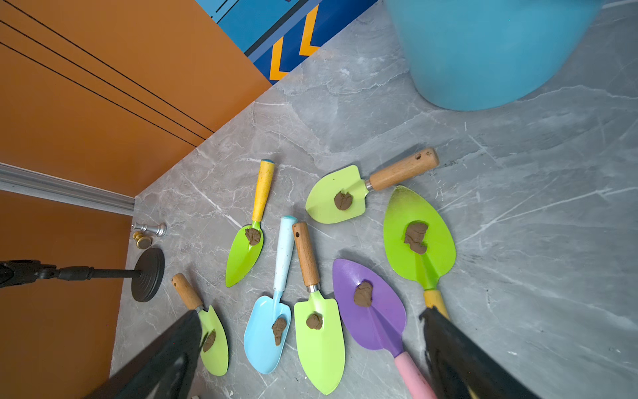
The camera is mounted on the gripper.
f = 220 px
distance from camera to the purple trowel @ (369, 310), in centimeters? 26.6cm
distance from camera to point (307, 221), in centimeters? 35.1cm
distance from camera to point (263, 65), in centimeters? 47.7cm
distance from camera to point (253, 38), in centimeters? 43.3cm
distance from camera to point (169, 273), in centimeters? 50.2cm
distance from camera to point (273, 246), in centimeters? 37.1cm
